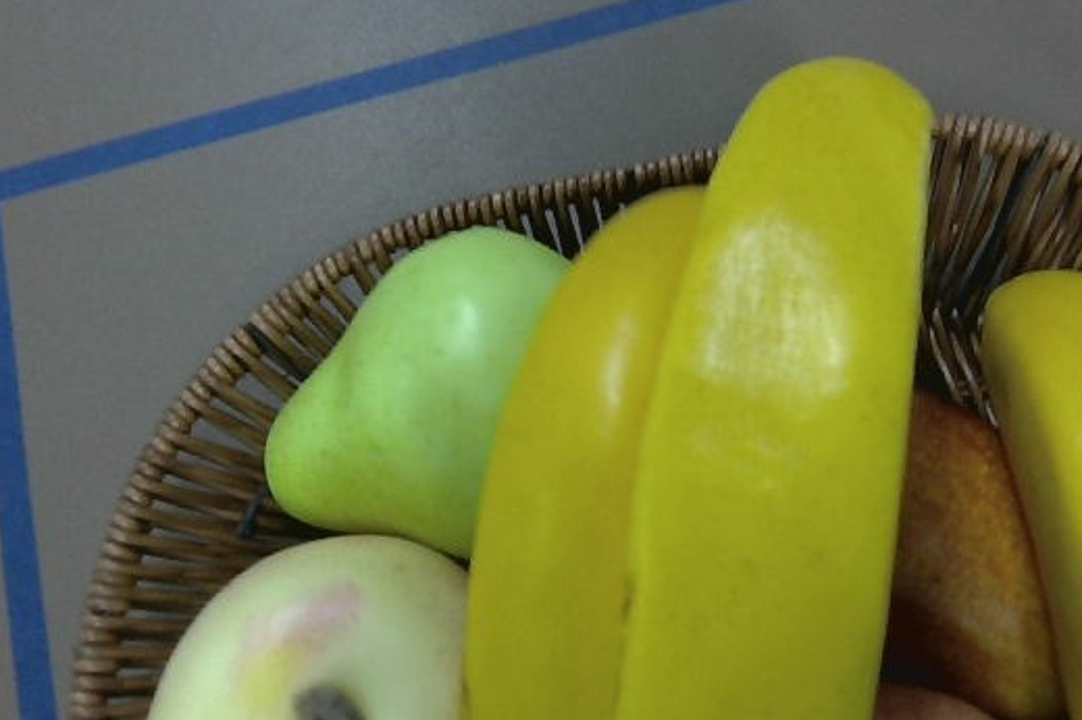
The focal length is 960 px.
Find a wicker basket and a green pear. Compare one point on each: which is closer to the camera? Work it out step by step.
Wicker basket: at (1024, 196), depth ≈ 24.6 cm
Green pear: at (381, 444), depth ≈ 19.7 cm
Depths: 19.7 < 24.6
Answer: green pear
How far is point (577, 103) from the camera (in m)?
0.321
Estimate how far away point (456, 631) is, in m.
0.186
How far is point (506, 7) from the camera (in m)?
0.331
